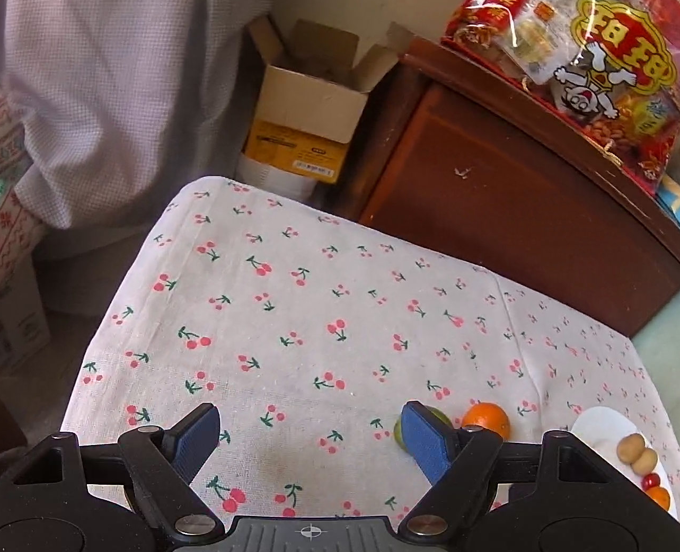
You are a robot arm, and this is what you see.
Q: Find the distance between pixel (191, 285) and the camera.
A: Approximately 0.226 m
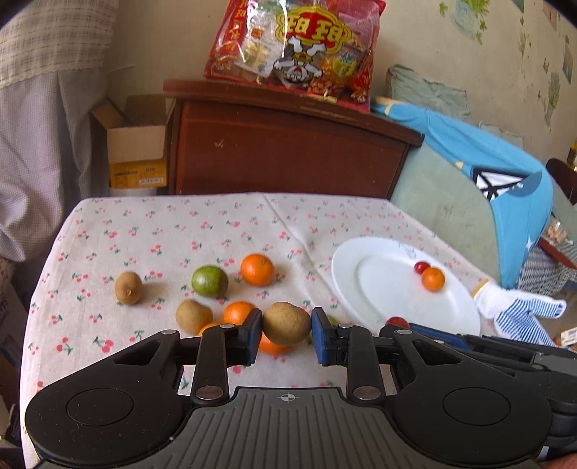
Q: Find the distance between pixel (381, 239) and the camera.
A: Approximately 0.372 m
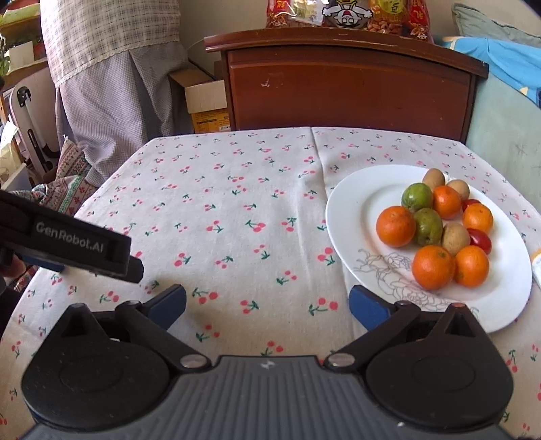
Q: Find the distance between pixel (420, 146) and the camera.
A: Approximately 0.324 m
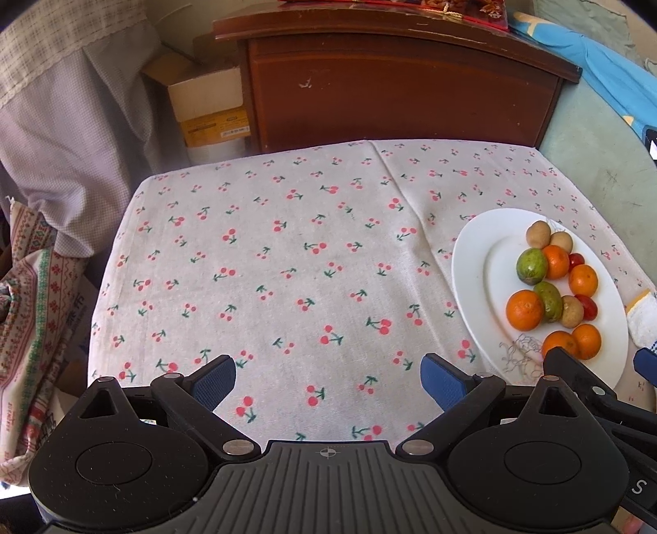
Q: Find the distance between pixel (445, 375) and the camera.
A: Approximately 0.114 m
